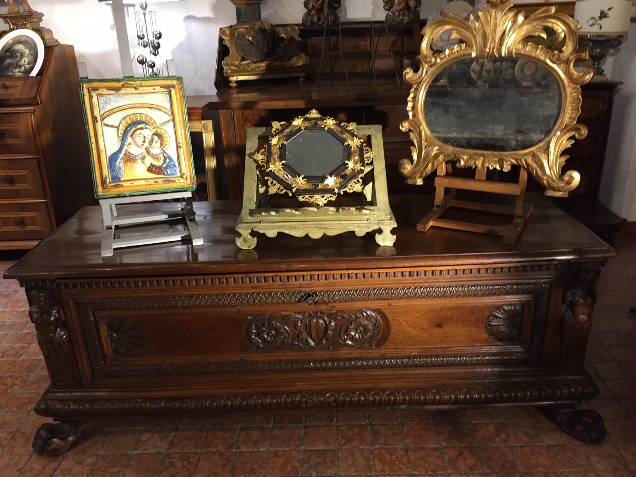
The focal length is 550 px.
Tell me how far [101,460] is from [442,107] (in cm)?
181

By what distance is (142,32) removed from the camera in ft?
13.1

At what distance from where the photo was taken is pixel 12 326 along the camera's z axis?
9.80ft

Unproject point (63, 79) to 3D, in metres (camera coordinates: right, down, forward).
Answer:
(-1.75, -1.09, 3.77)

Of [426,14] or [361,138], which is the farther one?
[426,14]

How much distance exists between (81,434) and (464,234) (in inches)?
65.1

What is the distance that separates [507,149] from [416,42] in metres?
1.99

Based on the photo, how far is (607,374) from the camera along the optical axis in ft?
7.92

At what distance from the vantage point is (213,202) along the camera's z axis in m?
2.47

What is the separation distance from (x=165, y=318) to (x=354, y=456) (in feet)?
2.78

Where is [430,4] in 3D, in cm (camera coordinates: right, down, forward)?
(79, -164, 386)

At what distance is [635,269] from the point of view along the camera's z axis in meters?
3.38

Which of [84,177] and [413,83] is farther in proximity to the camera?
[84,177]

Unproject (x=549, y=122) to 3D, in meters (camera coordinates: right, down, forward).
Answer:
(0.80, -0.40, 1.90)

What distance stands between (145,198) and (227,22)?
248 cm

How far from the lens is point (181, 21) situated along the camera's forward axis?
4070mm

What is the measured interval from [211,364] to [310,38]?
8.40ft

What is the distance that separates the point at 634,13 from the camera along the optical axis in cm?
338

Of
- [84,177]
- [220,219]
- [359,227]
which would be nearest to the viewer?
[359,227]

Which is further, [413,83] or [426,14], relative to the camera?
[426,14]

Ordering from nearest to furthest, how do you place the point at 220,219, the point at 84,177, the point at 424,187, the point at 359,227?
the point at 359,227
the point at 220,219
the point at 424,187
the point at 84,177

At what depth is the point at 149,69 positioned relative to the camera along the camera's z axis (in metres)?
3.97

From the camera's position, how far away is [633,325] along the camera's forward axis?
2.79 m
